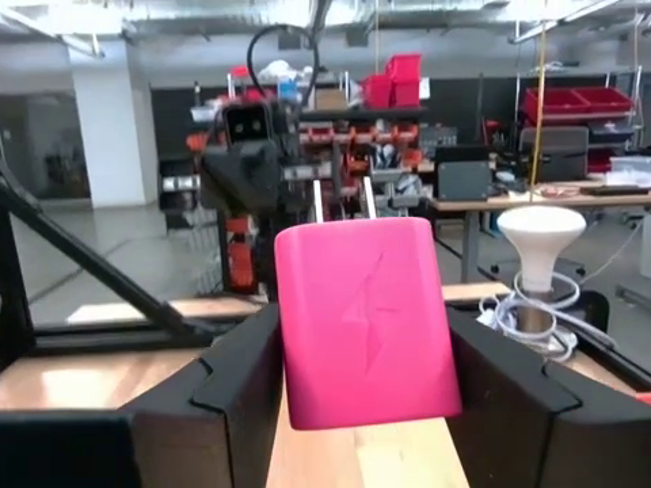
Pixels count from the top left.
[request] Is it the spot at pixel (388,233) or the spot at pixel (474,151) that's closer to the camera?
[reply] the spot at pixel (388,233)
[request] Is it the spot at pixel (445,80) or the spot at pixel (559,164) that's closer to the camera?
[reply] the spot at pixel (559,164)
[request] Is it the spot at pixel (601,48) or the spot at pixel (332,362) that's closer to the camera?
[reply] the spot at pixel (332,362)
[request] How far is the spot at pixel (559,164) from the spot at pixel (388,233), in meters? Roughly is fine.
[reply] ~3.3 metres
